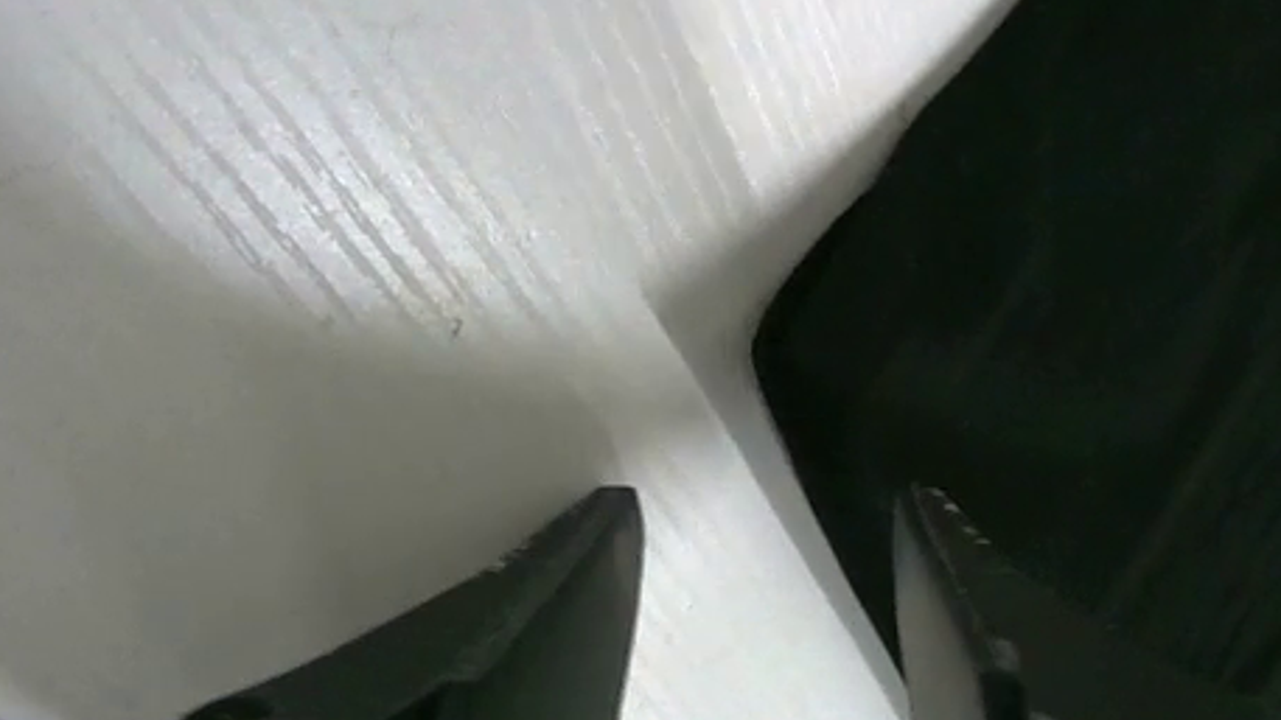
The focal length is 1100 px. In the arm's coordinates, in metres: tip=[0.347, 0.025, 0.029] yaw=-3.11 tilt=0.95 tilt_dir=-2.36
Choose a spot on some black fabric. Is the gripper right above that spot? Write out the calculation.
Black fabric: at (1181, 292)
Going straight down, the gripper lands at: (681, 481)
Offset right in the image ≈ 0.139 m
Offset up in the image ≈ 0.009 m
Image right, in the arm's axes = (cos(yaw), sin(yaw)) = (cos(-3.11), sin(-3.11)) = (-1.000, -0.032)
Image up, in the arm's axes = (-sin(yaw), cos(yaw)) = (0.032, -1.000)
Move = offset right × image right + offset up × image up = 0.139 × (-1.000, -0.032) + 0.009 × (0.032, -1.000) = (-0.139, -0.013) m
Goal = tip + move = (0.347, 0.025) + (-0.139, -0.013) = (0.208, 0.012) m
Distance to move = √((-0.139)² + (-0.013)²) = 0.140 m
Lined up (within 0.02 m)? 0.140 ≥ 0.02, so no
